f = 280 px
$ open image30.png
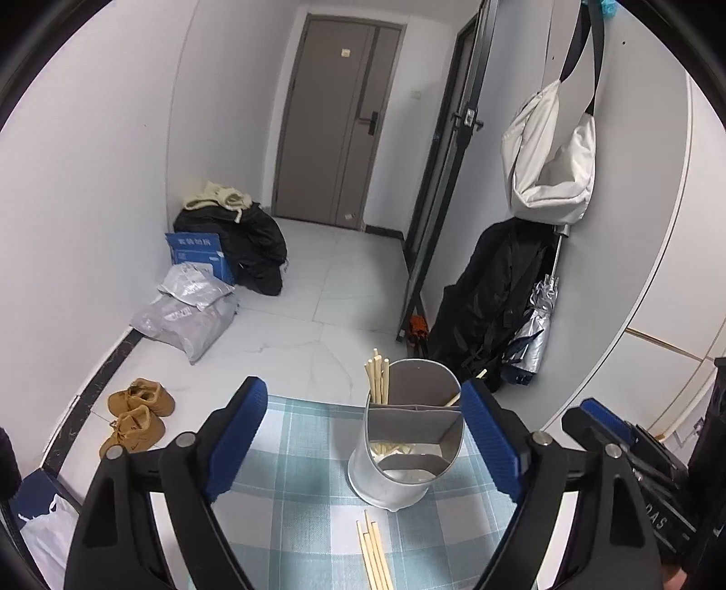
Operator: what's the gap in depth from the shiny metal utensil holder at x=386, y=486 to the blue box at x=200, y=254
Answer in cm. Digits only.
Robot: 83.2
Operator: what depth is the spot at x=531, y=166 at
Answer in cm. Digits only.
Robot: 37.9
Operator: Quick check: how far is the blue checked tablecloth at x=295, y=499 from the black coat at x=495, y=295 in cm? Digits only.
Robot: 47.0
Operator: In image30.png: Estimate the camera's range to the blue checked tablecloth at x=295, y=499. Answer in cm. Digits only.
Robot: 28.5
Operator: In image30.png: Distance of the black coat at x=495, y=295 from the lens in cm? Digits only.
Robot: 48.4
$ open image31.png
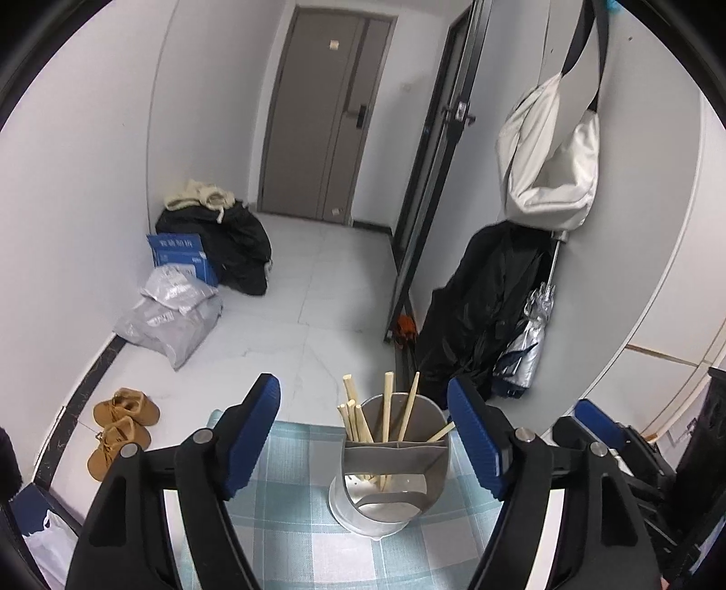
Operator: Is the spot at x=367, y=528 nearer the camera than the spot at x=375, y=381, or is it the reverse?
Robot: spot at x=367, y=528
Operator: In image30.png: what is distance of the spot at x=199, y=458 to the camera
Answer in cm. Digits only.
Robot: 6.2
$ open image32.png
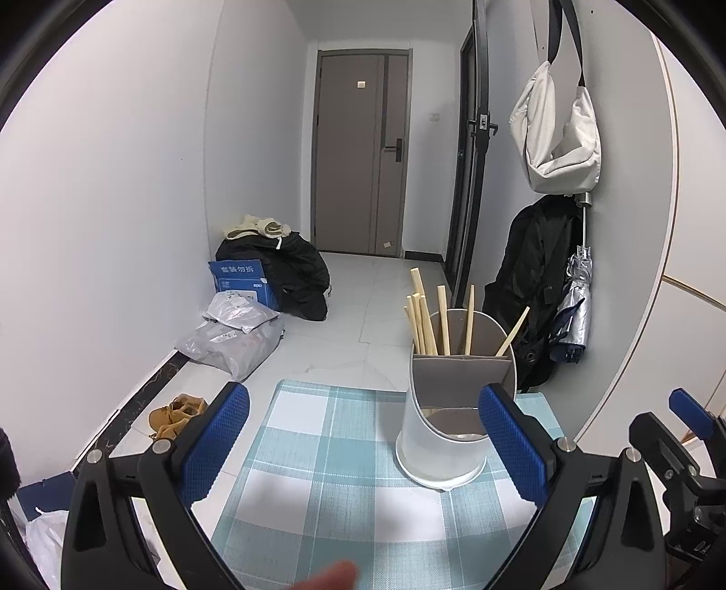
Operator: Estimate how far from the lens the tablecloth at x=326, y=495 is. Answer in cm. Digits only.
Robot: 25.4
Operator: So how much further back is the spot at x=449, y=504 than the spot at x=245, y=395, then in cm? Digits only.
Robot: 14.0
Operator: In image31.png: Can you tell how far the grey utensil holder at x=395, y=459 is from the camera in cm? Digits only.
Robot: 25.2
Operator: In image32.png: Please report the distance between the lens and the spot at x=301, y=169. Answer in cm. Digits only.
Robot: 223.7
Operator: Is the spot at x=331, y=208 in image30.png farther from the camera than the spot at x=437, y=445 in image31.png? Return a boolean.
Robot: true
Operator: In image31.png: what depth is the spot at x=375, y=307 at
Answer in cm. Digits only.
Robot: 145.9
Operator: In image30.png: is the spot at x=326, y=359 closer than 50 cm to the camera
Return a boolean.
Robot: false
